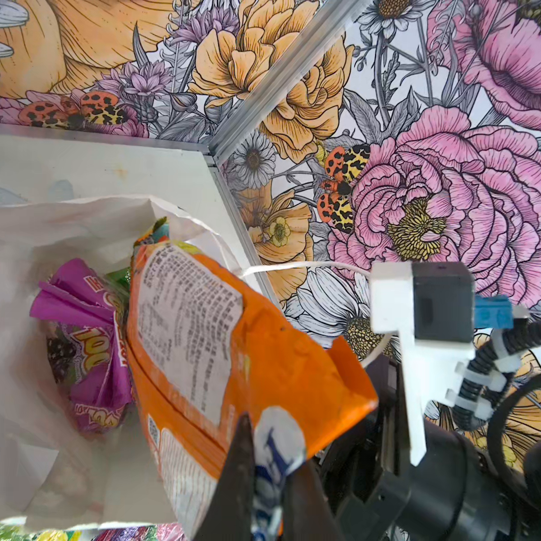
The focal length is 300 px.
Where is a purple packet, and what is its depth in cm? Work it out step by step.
Position in the image: (76, 301)
Endpoints: (61, 266), (120, 417)
Size in the image = sqrt((120 - 61)^2 + (417 - 266)^2) = 162 px
Actual size: about 12.9 cm
Distance = focal length * actual size / size in the image = 300 * 12.9 / 162 = 23.9 cm
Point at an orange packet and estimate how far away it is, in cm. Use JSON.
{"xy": [223, 359], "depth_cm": 9.8}
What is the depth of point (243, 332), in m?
0.10
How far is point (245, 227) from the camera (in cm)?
75.6
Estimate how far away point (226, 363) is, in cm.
9.7
